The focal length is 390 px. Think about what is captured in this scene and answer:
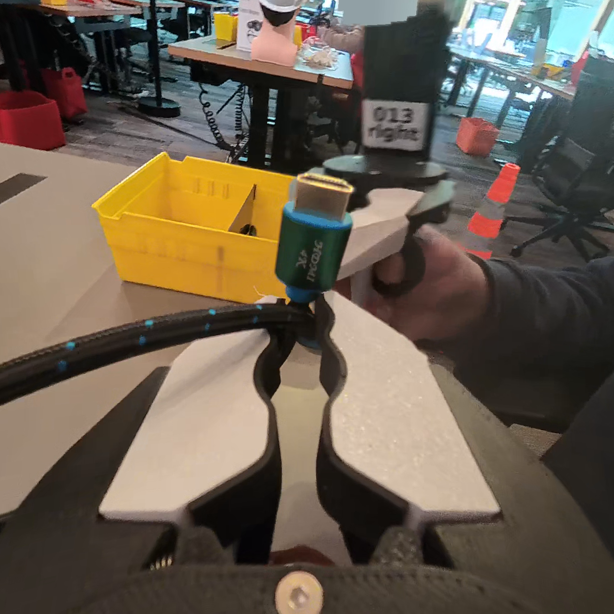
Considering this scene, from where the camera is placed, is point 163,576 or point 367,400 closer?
point 163,576

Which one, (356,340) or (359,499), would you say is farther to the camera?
(356,340)

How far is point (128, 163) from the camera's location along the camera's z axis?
8.567 ft

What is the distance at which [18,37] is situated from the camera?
2.688m

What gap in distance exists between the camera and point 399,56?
0.724ft

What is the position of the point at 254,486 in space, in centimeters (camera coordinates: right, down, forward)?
(-0.9, 3.2, 6.7)

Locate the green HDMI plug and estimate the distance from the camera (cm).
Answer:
(313, 240), 10.5 cm

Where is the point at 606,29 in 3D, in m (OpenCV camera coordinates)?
(3.824, -3.511, 5.259)

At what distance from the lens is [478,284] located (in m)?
0.298

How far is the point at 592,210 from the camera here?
241.0cm

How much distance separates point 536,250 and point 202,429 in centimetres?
292.0

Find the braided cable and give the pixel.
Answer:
[60,363]

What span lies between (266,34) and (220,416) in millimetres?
1863

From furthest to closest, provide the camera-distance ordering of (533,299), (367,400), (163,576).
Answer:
(533,299) > (367,400) > (163,576)

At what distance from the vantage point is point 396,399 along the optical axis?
0.083 m

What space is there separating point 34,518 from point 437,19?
0.253 meters

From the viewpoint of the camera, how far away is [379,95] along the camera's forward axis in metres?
0.239

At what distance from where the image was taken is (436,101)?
233mm

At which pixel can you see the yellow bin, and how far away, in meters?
[159,237], 0.444 meters

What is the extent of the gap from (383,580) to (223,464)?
0.107ft
